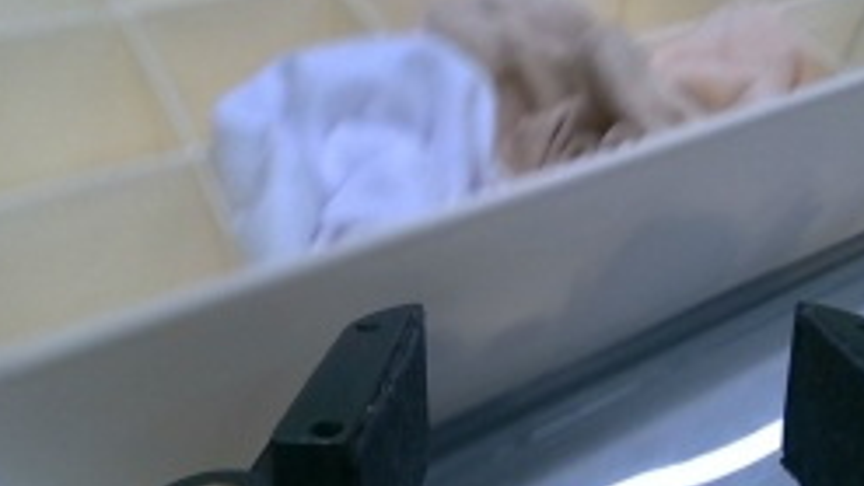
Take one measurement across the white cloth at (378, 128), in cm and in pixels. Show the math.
Real size ~ 6.1 cm
Edge pixels: (220, 177), (491, 94)
Size in pixels = sqrt((491 - 220)**2 + (177 - 94)**2) = 283 px
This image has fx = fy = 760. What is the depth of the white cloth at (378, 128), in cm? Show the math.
Depth = focal length * real size / size in pixels = 760 * 6.1 / 283 = 16.4 cm
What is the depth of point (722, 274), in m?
0.205
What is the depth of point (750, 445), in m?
0.190
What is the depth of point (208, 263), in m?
0.183
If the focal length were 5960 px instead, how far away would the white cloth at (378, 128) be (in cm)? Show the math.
Depth = focal length * real size / size in pixels = 5960 * 6.1 / 283 = 128.5 cm
